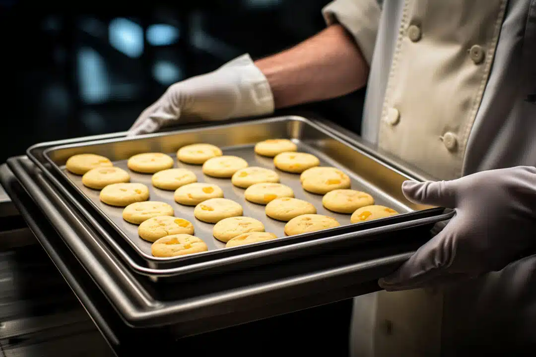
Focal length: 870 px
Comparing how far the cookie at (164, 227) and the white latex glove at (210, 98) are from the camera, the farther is the white latex glove.
